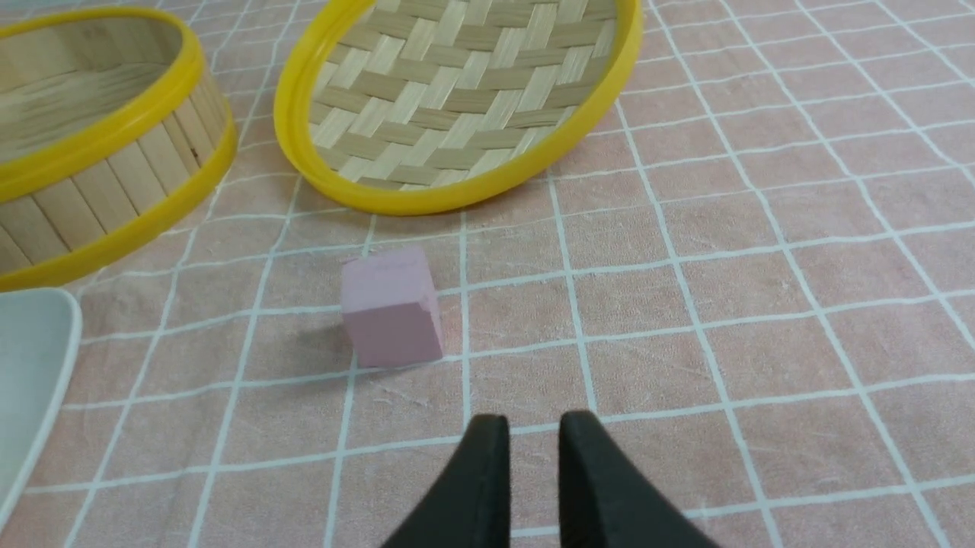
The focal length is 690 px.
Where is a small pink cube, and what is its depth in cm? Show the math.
Position in the image: (391, 310)
Edge pixels: (380, 252), (399, 365)
Size in the image = √((399 − 380)² + (365 − 252)²) = 115 px
Real size ≈ 4.7 cm
Depth = focal length × real size / size in the image = 690 × 4.7 / 115 = 28.2 cm
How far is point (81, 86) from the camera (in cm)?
47.5
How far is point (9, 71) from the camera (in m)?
0.474
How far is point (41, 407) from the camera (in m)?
0.284
